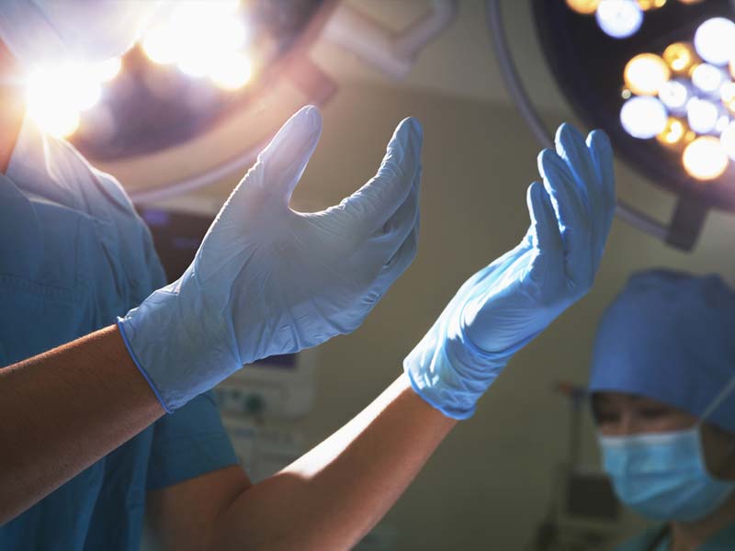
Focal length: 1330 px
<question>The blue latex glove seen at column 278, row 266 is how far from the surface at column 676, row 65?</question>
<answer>47.7 centimeters.</answer>
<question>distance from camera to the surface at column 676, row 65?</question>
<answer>111.4 centimeters.</answer>
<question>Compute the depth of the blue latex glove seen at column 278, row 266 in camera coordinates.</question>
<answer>79.8 centimeters.</answer>
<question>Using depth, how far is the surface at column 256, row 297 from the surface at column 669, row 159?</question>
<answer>48.4 centimeters.</answer>
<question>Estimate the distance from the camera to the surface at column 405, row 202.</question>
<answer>86.6 centimeters.</answer>
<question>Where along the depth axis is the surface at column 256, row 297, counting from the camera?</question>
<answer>79.4 centimeters.</answer>
